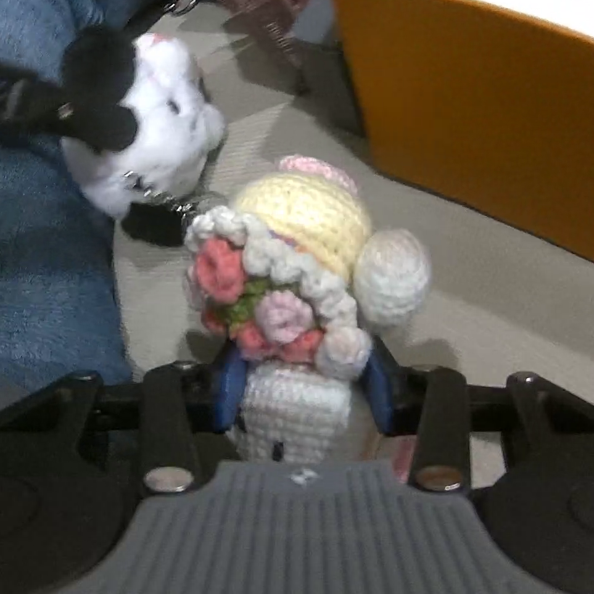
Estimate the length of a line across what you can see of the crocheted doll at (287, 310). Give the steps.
Physical size ~ 5.4 cm
Opposite edges: (194, 258), (369, 356)
Size in pixels = sqrt((369 - 194)**2 + (356 - 258)**2) = 201 px
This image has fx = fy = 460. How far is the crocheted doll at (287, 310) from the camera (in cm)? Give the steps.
Distance = focal length * physical size / size in pixels = 460 * 5.4 / 201 = 12.4 cm
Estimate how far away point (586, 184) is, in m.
0.14
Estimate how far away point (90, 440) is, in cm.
7.0
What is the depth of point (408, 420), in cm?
9.5
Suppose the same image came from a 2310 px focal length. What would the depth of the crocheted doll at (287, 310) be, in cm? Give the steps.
Distance = focal length * physical size / size in pixels = 2310 * 5.4 / 201 = 62.1 cm
